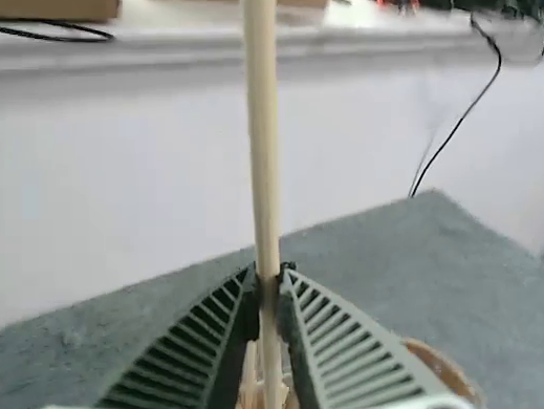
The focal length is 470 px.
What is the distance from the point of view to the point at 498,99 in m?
0.640

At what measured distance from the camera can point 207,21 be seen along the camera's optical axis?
0.363 m

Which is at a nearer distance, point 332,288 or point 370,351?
point 370,351

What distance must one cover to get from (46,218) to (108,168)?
66 mm

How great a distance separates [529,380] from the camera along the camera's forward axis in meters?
0.443

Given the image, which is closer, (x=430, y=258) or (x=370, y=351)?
(x=370, y=351)

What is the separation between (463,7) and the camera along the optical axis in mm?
536

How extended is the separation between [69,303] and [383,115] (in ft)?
1.292

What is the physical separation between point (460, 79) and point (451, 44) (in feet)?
0.269

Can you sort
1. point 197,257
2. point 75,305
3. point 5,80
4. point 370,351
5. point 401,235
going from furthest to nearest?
point 401,235, point 197,257, point 75,305, point 5,80, point 370,351

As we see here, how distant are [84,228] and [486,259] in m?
0.472

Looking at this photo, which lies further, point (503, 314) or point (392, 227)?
point (392, 227)

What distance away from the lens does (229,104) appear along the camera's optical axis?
0.437 metres

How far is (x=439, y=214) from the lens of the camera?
0.671 metres

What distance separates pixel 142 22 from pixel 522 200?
76.4 cm

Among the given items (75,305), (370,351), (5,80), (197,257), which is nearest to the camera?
(370,351)

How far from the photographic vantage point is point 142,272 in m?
0.496

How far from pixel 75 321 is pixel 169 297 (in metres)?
0.087

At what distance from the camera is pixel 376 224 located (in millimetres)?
635

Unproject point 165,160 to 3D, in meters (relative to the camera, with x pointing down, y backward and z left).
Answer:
(-0.040, -0.436, 0.097)

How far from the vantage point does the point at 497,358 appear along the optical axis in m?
0.463

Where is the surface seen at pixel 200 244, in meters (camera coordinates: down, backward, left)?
(0.044, -0.518, 0.077)

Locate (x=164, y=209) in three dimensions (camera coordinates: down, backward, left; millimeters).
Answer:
(5, -466, 105)
